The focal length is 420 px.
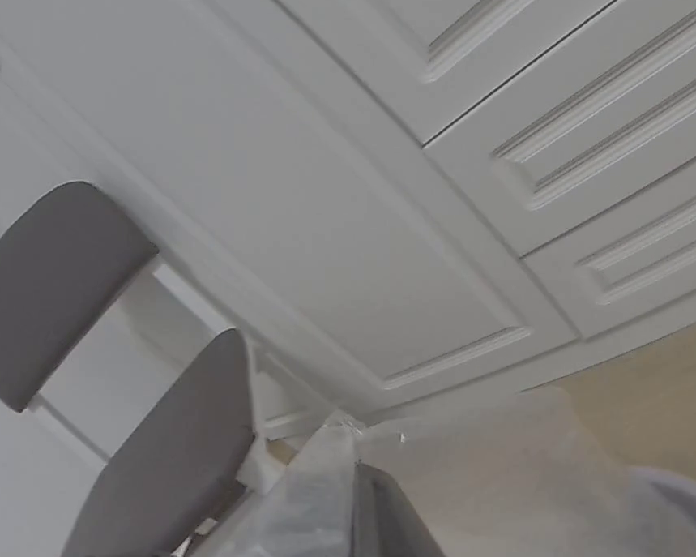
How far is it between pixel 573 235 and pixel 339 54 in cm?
33.1

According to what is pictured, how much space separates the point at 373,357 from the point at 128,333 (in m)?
0.591

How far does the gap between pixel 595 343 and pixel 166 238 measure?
685mm

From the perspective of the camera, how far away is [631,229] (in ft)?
1.404

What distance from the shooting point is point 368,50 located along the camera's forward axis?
0.386 meters

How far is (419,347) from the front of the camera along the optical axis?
657 millimetres

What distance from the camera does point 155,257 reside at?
627 millimetres

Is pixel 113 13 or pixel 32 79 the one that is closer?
pixel 113 13

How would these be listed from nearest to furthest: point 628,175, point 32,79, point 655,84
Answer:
point 655,84 < point 628,175 < point 32,79

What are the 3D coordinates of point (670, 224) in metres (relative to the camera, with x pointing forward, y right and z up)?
(0.414, 0.374, 0.058)

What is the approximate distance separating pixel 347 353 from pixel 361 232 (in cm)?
26.0

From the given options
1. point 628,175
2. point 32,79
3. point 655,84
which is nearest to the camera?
point 655,84

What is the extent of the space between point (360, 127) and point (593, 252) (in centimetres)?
31.4

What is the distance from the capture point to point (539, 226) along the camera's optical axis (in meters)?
0.458

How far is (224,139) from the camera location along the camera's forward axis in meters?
0.498

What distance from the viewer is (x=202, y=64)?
43.6 cm

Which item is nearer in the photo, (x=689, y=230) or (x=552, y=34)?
(x=552, y=34)

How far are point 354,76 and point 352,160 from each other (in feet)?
0.322

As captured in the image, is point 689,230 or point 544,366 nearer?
point 689,230

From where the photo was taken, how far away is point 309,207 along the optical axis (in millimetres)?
536

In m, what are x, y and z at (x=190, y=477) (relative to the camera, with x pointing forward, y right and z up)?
(0.332, -0.135, -0.173)

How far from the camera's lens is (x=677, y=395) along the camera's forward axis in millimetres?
465

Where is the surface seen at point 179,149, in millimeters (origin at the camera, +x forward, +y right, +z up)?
(525, -227, 172)
